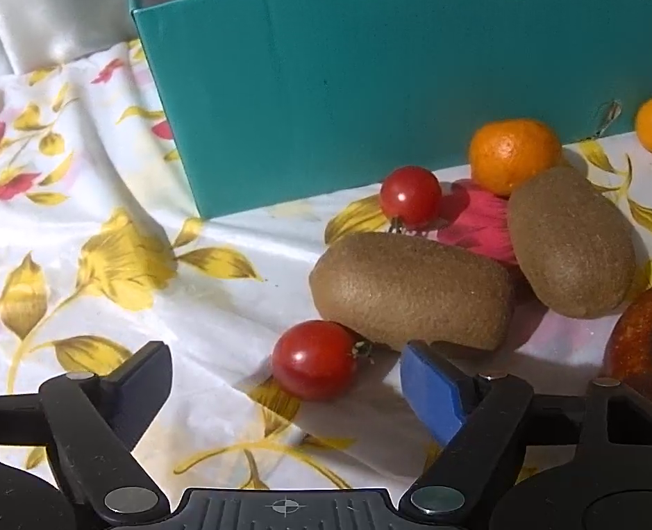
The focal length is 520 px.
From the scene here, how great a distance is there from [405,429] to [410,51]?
0.478ft

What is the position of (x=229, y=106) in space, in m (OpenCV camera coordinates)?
(-0.039, -0.065, 0.203)

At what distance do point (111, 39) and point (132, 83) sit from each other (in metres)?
0.101

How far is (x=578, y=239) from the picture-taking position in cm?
17.2

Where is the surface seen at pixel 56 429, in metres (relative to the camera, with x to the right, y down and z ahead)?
(-0.044, 0.029, 0.076)

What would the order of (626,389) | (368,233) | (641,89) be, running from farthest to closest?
(641,89)
(368,233)
(626,389)

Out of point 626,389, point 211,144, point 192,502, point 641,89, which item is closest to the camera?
point 192,502

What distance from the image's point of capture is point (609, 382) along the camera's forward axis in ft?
0.312

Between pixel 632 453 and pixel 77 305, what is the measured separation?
220 millimetres

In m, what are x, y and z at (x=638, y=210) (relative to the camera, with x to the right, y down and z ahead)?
(0.157, -0.024, 0.225)

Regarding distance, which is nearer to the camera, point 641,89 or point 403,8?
point 403,8

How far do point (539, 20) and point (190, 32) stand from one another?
149mm

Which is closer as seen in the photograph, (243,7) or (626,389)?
(626,389)

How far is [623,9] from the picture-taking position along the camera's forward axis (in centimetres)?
20.0

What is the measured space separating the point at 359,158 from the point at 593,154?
133mm

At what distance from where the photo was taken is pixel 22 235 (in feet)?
0.821

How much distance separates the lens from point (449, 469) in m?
0.072

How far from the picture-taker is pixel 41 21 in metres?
0.358

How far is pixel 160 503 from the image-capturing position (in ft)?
0.204

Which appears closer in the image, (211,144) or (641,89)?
(211,144)

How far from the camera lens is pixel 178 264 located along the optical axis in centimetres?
22.9

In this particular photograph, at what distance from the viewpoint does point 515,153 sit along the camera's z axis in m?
0.212

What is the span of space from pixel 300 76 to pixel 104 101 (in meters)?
0.211
